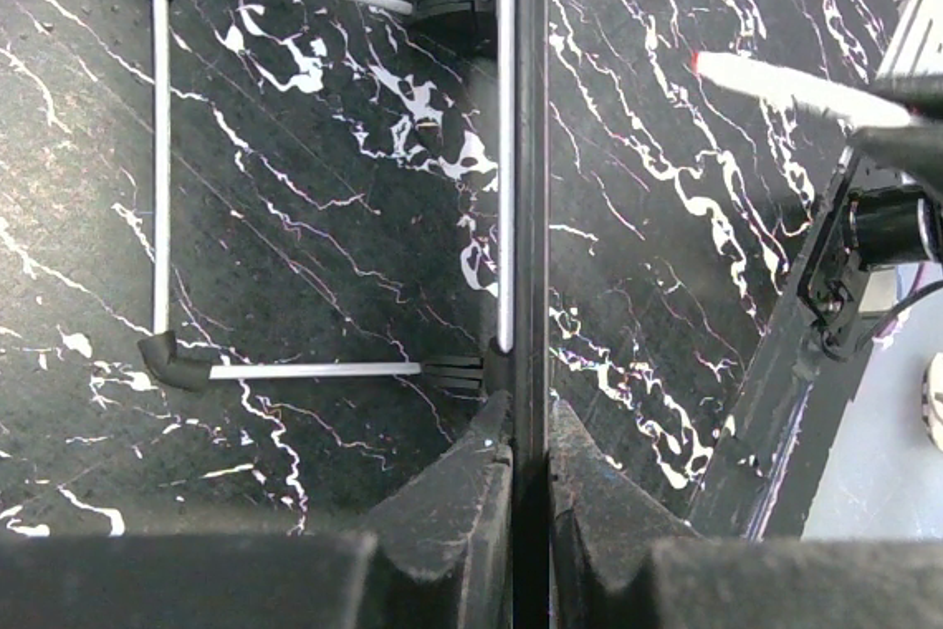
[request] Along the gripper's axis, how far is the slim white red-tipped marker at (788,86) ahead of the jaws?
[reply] 120 millimetres
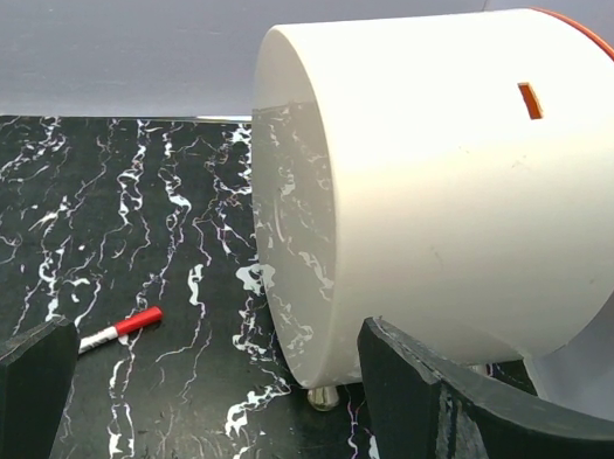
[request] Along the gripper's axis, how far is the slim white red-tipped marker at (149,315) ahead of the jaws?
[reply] 171 millimetres
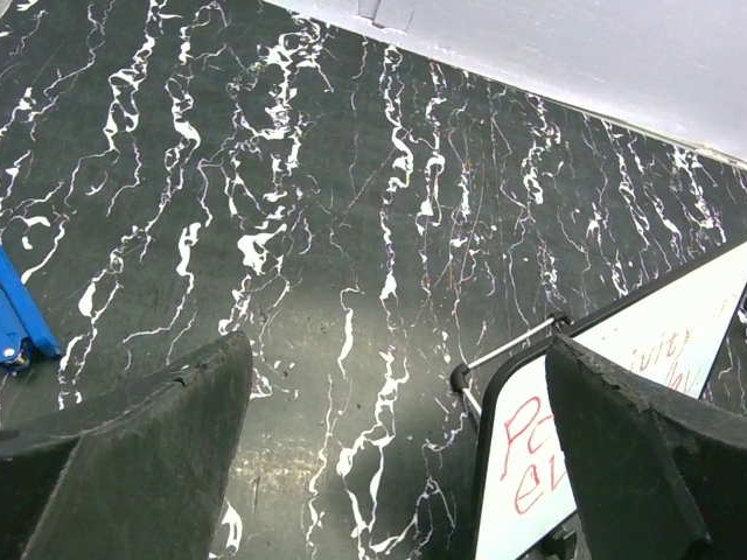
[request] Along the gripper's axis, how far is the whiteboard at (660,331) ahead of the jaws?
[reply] 110 millimetres
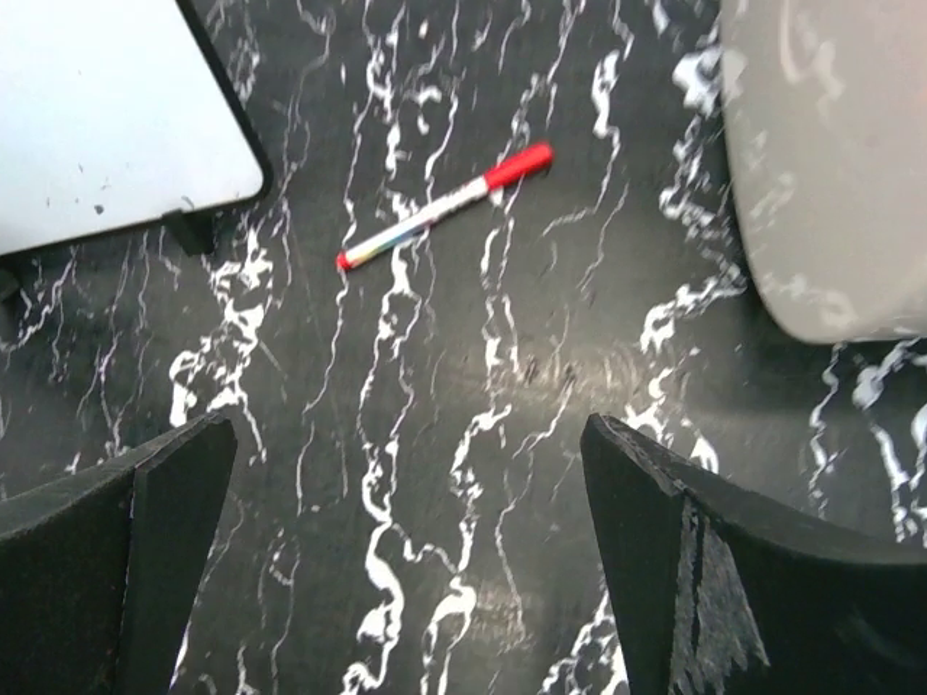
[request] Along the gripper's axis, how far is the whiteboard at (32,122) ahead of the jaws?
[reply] 215 millimetres
